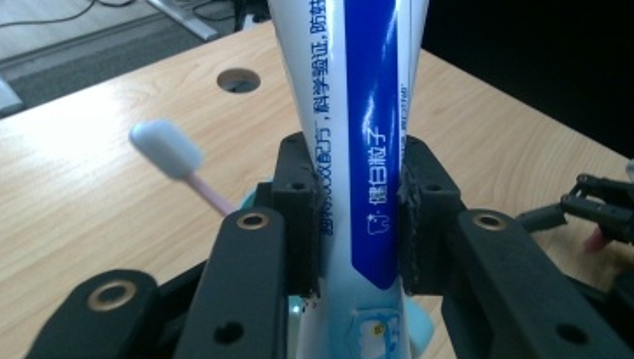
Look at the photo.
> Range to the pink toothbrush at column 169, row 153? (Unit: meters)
0.149 m
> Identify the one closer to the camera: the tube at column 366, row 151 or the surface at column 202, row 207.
the tube at column 366, row 151
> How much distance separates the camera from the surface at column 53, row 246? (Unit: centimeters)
27.9 cm
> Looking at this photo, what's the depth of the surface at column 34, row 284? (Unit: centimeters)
26.0 cm
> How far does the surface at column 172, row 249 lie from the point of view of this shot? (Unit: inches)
11.4 in
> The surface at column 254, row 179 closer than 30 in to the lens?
yes
